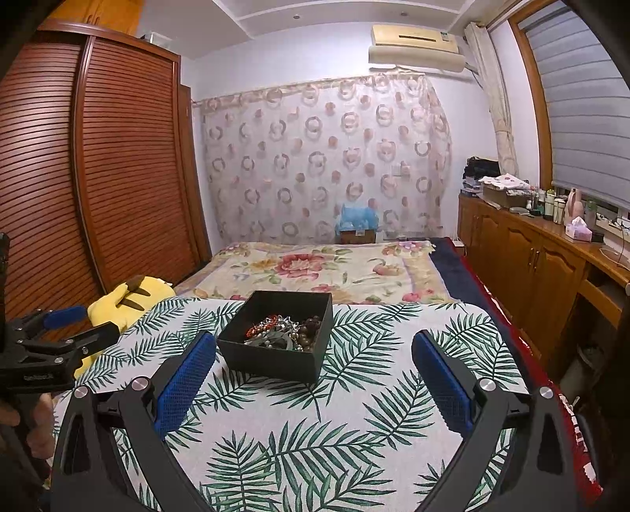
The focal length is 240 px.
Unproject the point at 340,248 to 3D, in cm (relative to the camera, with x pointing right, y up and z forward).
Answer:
(16.3, 10.3, 146.1)

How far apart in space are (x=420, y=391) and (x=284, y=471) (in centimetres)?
17.5

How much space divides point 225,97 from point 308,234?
163.8 cm

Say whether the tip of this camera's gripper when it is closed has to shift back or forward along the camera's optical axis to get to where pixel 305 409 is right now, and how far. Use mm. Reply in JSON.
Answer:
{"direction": "forward", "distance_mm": 110}

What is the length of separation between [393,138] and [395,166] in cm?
25.2

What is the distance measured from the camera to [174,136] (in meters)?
1.099

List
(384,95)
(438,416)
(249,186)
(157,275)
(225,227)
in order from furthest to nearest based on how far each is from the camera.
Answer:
(225,227) → (249,186) → (384,95) → (157,275) → (438,416)

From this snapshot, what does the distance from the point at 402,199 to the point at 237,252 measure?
1.466 metres

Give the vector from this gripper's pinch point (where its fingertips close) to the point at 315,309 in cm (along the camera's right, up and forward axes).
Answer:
(0.1, -3.0, 23.7)

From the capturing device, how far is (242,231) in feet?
7.697

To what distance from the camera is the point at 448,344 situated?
0.294 m

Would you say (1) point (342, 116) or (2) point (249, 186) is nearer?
(1) point (342, 116)

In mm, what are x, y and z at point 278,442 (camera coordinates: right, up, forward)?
(-36, -182, 200)

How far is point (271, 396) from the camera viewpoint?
259 millimetres

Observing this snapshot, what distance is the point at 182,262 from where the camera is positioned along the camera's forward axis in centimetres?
126.8

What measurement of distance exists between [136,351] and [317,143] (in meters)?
2.052

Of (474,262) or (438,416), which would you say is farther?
(474,262)

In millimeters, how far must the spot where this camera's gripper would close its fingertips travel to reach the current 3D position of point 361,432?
160

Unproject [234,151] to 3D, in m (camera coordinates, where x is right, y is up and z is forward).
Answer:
(-0.746, 1.078, 2.036)

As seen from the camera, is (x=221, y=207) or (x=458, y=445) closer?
(x=458, y=445)

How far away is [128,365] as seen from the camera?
0.973 feet

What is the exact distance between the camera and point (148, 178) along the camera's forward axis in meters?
0.955

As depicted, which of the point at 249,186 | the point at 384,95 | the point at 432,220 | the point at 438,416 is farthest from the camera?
the point at 249,186

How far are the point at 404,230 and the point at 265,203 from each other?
1318 millimetres

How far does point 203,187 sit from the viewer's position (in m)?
2.152

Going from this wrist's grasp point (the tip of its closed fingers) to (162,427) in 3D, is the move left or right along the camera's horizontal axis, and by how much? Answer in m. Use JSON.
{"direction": "left", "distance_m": 0.052}

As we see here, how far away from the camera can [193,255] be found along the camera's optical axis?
137.5 centimetres
